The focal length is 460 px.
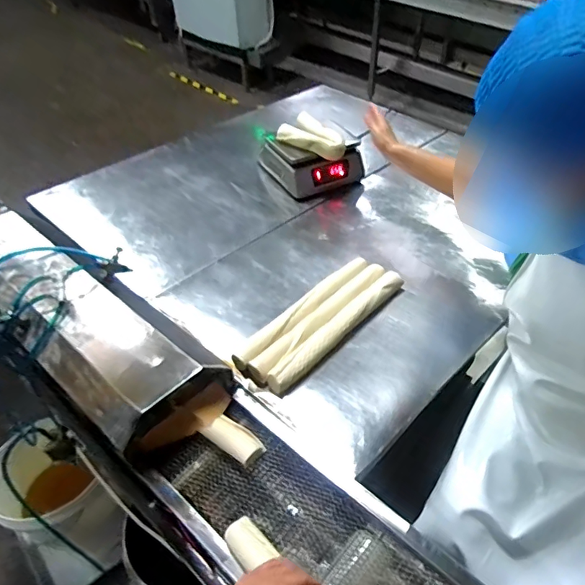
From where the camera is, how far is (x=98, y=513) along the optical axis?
1.233 metres

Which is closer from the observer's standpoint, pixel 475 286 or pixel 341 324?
pixel 341 324

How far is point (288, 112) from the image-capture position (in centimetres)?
175.9

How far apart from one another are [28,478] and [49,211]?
73.8 cm

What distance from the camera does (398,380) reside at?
85.8cm

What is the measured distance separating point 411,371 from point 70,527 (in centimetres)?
97.0

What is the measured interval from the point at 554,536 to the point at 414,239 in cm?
75.7

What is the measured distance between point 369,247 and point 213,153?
0.663m

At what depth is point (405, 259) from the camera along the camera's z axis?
115.3cm

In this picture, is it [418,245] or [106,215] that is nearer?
[418,245]

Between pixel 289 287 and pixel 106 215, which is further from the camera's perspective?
pixel 106 215

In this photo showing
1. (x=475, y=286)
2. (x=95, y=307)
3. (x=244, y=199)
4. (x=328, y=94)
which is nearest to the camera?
(x=95, y=307)

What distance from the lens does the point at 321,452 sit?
76.3 centimetres

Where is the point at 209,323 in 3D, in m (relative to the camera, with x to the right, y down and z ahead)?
(-0.171, 0.067, 0.983)

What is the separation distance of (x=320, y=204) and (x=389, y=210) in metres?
0.235

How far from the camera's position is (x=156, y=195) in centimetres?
135.8

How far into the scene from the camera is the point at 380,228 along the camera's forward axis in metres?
1.253

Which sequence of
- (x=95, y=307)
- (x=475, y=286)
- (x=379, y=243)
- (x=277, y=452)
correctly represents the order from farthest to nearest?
1. (x=379, y=243)
2. (x=475, y=286)
3. (x=95, y=307)
4. (x=277, y=452)

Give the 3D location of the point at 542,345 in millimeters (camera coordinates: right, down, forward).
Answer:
(437, 92, 766)

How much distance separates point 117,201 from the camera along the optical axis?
1.357 m

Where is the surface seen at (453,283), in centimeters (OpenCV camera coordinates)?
(38.7, -2.1, 107.9)

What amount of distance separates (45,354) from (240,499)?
439 millimetres

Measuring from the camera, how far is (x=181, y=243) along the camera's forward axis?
3.932ft
